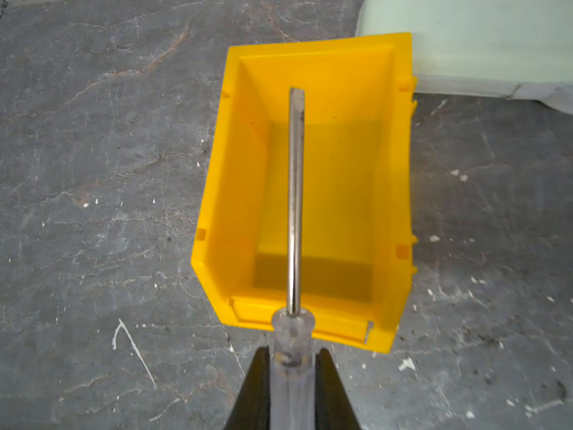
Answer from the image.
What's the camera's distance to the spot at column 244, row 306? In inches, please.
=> 6.8
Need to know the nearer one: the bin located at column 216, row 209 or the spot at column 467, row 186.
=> bin located at column 216, row 209
